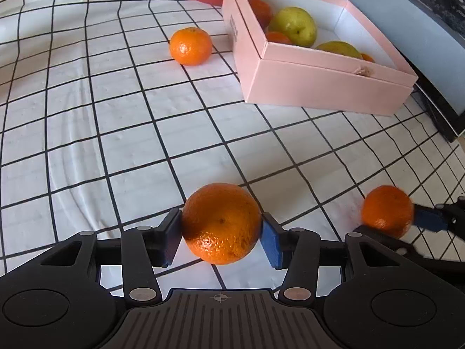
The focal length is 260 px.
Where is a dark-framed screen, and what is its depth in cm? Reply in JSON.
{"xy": [429, 39], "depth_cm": 26.3}
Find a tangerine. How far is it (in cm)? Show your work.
Location: (191, 46)
Edge pixels: (168, 46), (213, 46)
Size in pixels = 213 - 168 = 45 px
Real size ~ 4.4 cm
Depth = focal length * real size / size in pixels = 260 * 4.4 / 45 = 25.4 cm
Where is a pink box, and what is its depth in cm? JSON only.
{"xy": [324, 85], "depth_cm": 22.7}
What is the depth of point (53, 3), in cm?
24.2
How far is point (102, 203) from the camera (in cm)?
16.6
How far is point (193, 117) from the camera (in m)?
0.221
